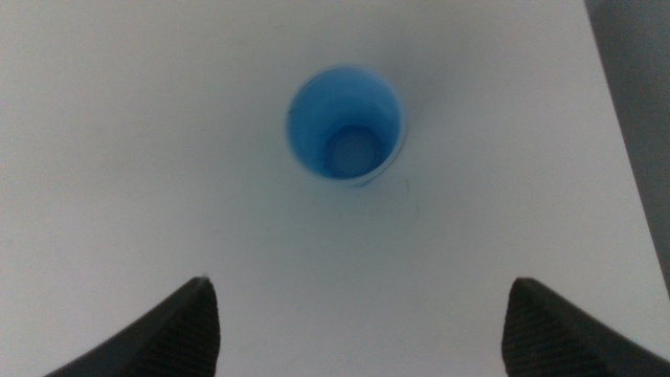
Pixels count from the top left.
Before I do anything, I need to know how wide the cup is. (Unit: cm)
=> about 6.8 centimetres
